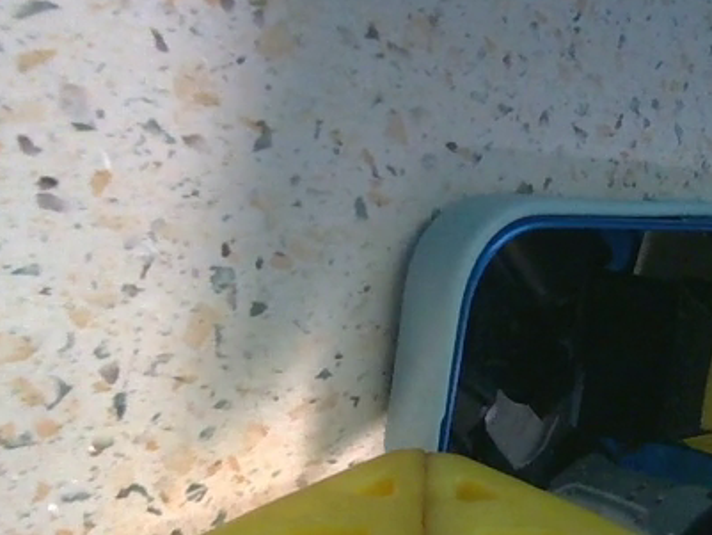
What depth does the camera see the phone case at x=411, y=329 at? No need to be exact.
about 10 cm

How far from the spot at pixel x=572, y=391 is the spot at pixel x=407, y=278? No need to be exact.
about 3 cm

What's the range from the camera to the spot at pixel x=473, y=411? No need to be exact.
about 10 cm

